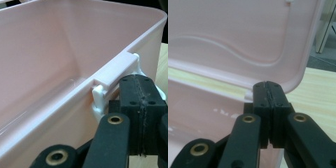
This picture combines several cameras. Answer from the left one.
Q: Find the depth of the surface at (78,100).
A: 80 mm
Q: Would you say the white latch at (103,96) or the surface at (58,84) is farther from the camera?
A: the surface at (58,84)
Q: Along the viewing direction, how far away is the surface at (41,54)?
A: 259 mm
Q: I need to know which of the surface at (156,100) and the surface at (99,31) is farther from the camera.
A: the surface at (99,31)
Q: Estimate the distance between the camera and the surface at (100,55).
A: 251 mm
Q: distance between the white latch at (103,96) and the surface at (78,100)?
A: 11 mm
